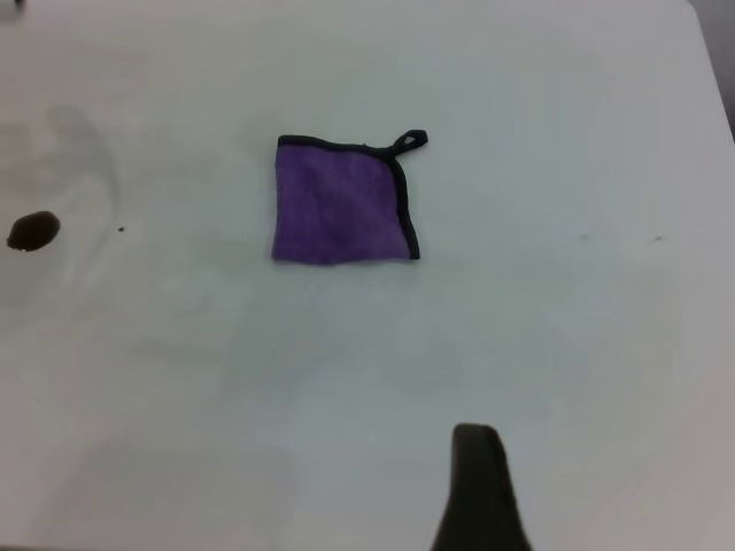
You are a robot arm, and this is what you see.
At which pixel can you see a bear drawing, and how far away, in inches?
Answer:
The camera can't see the bear drawing from here.
